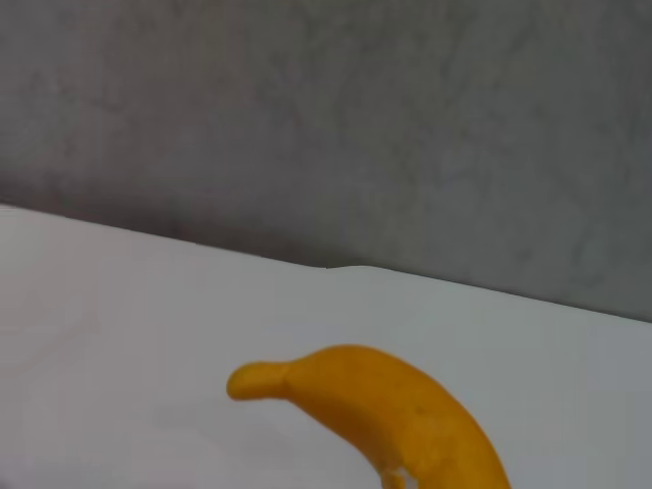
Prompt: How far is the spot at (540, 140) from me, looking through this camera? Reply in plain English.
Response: Approximately 19.4in.

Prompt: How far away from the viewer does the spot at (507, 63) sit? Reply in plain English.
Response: The camera is 18.6in from the spot at (507, 63).

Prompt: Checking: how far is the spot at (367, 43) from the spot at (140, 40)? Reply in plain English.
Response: Estimated: 7.1in.

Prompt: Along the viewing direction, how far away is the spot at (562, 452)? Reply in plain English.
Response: About 15.6in from the camera.

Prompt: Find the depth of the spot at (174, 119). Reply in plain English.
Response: That's 20.4in.

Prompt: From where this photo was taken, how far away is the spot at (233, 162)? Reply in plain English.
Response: Depth: 20.8in.

